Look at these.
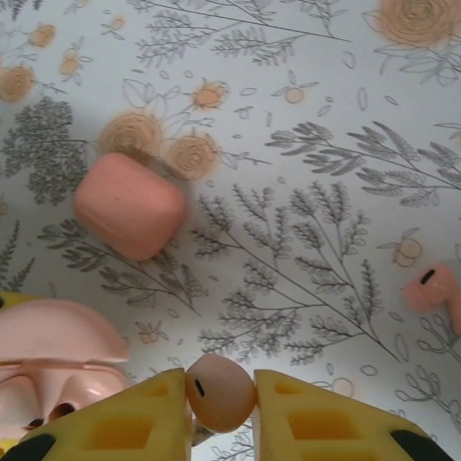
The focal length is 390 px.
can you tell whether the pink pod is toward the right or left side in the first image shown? left
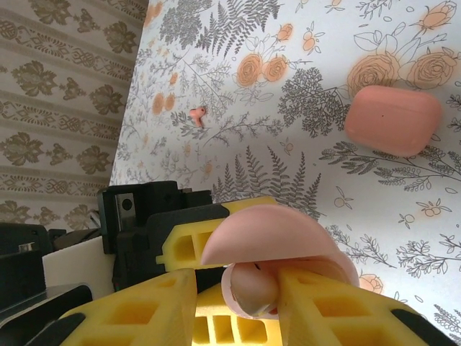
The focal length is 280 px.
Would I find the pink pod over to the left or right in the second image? right
